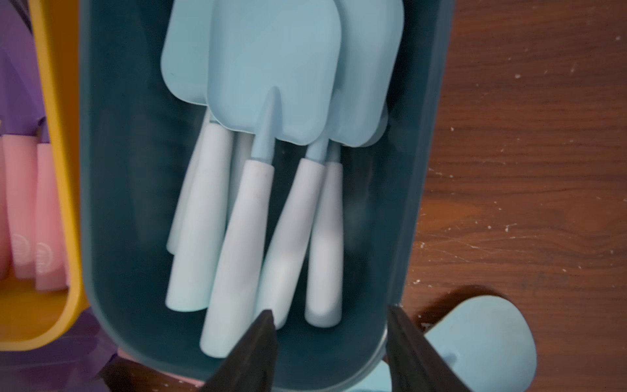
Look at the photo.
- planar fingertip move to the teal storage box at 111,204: Left: 12.4 cm; up: 2.8 cm.
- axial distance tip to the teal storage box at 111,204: 4.9 cm.
